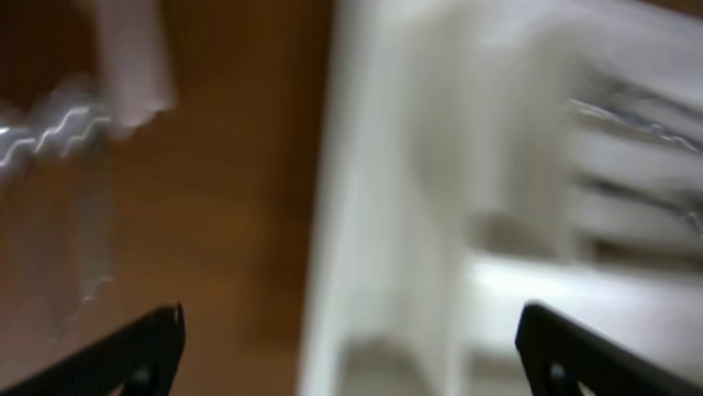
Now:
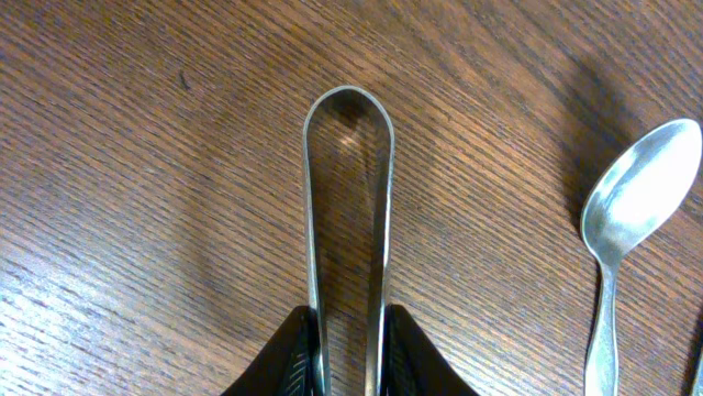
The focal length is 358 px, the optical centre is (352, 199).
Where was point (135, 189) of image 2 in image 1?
out of view
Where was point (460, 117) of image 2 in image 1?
out of view
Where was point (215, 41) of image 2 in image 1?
out of view
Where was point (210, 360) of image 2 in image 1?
out of view
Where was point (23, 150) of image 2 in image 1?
out of view
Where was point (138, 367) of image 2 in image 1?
out of view
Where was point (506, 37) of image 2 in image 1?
out of view
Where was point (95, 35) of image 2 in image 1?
out of view
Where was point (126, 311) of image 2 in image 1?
out of view
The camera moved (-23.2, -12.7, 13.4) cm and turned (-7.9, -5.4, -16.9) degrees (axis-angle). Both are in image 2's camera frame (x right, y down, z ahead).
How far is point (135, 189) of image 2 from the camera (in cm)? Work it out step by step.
In image 1: out of view, so can't triangulate
Estimated depth ~ 9.4 cm
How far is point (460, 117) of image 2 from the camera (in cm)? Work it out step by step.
In image 1: out of view, so can't triangulate
Estimated depth ~ 10.2 cm
